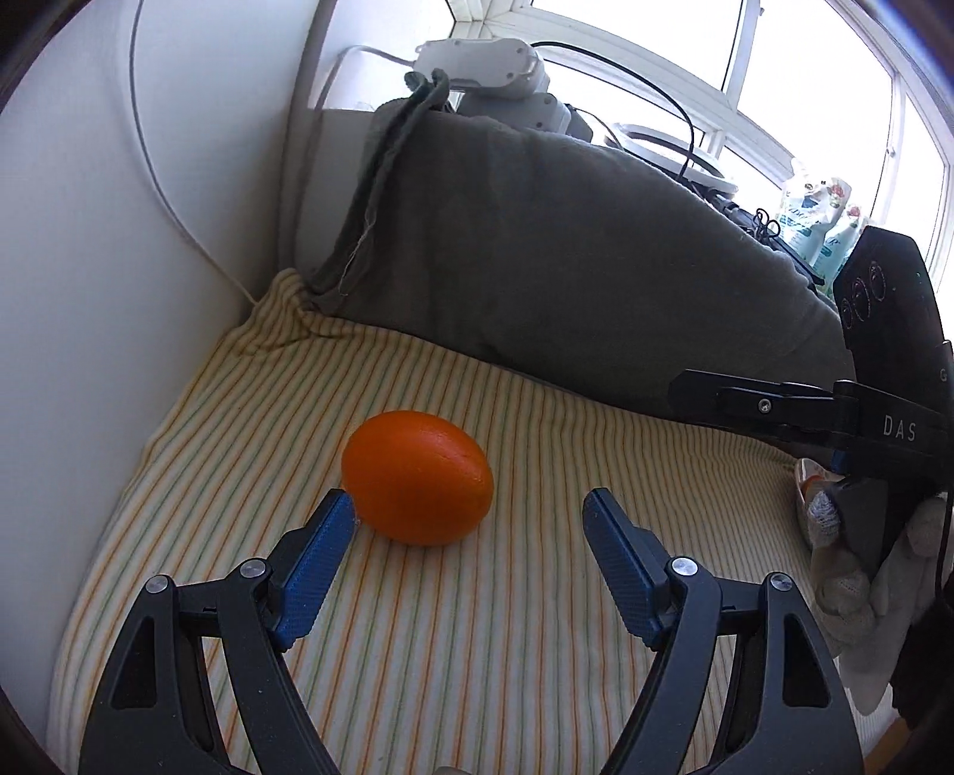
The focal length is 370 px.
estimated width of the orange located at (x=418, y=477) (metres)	0.07
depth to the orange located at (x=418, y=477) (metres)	0.15
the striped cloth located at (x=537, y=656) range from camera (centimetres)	14
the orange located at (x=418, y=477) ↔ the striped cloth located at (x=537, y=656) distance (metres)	0.11
